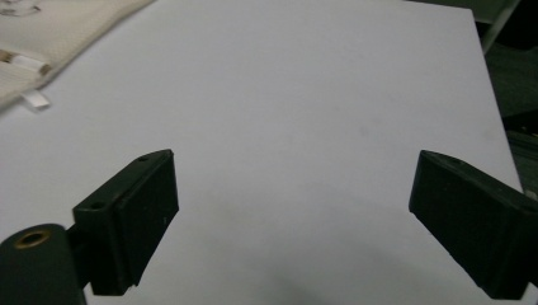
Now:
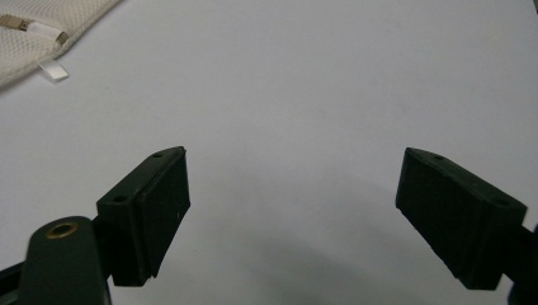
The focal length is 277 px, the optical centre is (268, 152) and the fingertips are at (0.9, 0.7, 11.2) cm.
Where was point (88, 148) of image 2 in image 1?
[68, 175]
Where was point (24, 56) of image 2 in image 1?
[7, 85]
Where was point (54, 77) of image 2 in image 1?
[35, 105]
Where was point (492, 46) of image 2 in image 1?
[446, 73]
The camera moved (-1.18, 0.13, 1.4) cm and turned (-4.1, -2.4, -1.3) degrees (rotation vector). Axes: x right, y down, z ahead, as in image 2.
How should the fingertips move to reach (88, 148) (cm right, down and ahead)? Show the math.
In image 1: (68, 175)
Lens distortion: small
With the camera's turn undone = (68, 175) rotated by (4.1, 2.4, 1.3) degrees = (85, 150)
Disparity in x = 85 - 88 = -3 px, too small to triangulate
Depth by eye ≈ 16.8 cm
Right of the camera ≈ -11.1 cm
Down from the camera ≈ -0.3 cm
From the fingertips = (right, down, depth) - fingertips = (-11.1, -0.3, 16.8) - (0.9, 0.7, 11.2) = (-12.0, -1.0, 5.6) cm
Would closing now pinch that exact spot? no
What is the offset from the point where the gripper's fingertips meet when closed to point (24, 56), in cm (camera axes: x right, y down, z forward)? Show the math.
In image 1: (7, 85)
Lens distortion: small
With the camera's turn undone = (7, 85) rotated by (4.1, 2.4, 1.3) degrees = (25, 61)
Disparity in y = 61 - 56 = 5 px, too small to triangulate
Depth by eye ≈ 22.3 cm
Right of the camera ≈ -19.8 cm
Down from the camera ≈ -7.8 cm
From the fingertips = (right, down, depth) - fingertips = (-19.8, -7.8, 22.3) - (0.9, 0.7, 11.2) = (-20.7, -8.5, 11.1) cm
Would closing now pinch that exact spot? no
